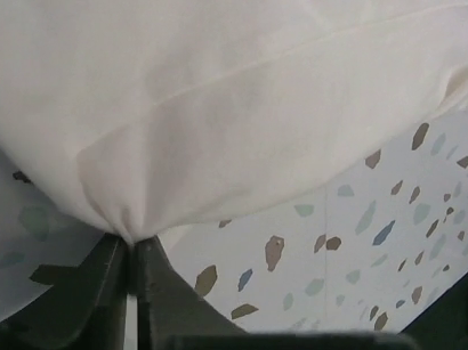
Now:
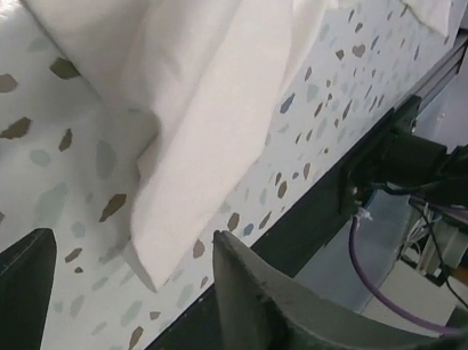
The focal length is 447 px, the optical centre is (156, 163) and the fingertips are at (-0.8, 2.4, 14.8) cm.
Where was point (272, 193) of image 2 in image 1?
[366, 328]
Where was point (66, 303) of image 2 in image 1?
out of view
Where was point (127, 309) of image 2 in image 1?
out of view
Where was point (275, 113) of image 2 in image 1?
[364, 247]
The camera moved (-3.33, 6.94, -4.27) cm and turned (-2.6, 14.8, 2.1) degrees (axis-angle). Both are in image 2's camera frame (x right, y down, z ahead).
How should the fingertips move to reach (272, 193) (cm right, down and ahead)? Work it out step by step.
In image 1: (366, 328)
Lens distortion: small
Without the rotation = (366, 328) rotated by (2.6, -14.8, -2.1) degrees = (241, 288)
Shift in y = 288 - 193 = 95 px
Pixels from centre = 288 - 163 = 125 px
Depth = (focal length * move down - pixels from centre * move ahead) / shift = (447 * 6.94 - 125 * (-4.27)) / 95 = (3102.18 - (-533.75)) / 95 = 3635.93 / 95 = 38.3 cm
Right of the camera = (x - centre x) * depth / focal length = (272 - 156) * 38.3 / 447 = 9.9 cm
Down from the camera = (y - centre y) * depth / focal length = (193 - 163) * 38.3 / 447 = 2.6 cm
From the fingertips = (right, down, depth) - fingertips = (9.9, 2.6, 38.3) - (-0.8, 2.4, 14.8) = (10.7, 0.2, 23.5) cm
Between the fingers? no
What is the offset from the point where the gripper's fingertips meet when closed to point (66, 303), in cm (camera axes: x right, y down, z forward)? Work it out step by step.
In image 1: out of view, so can't triangulate
Estimated depth: about 23.5 cm
Right of the camera = (x - centre x) * depth / focal length = (66 - 156) * 23.5 / 447 = -4.7 cm
Down from the camera = (y - centre y) * depth / focal length = (303 - 163) * 23.5 / 447 = 7.4 cm
From the fingertips = (right, down, depth) - fingertips = (-4.7, 7.4, 23.5) - (-0.8, 2.4, 14.8) = (-3.9, 5.0, 8.7) cm
Between the fingers? no
